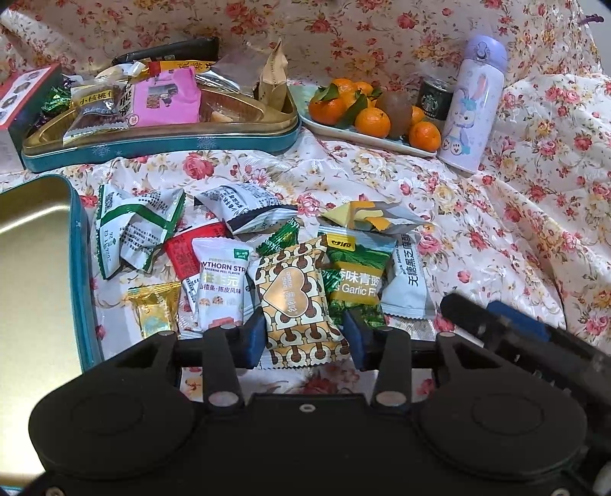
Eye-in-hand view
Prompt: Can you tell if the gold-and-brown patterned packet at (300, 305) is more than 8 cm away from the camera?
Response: Yes

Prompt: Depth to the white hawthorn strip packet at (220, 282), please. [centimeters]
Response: 14.9 cm

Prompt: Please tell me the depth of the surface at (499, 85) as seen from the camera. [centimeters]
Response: 26.0 cm

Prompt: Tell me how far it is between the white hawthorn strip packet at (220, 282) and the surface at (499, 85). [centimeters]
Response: 38.8 cm

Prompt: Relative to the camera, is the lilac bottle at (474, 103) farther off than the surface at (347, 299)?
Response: Yes

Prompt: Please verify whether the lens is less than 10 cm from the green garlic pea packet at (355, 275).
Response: No

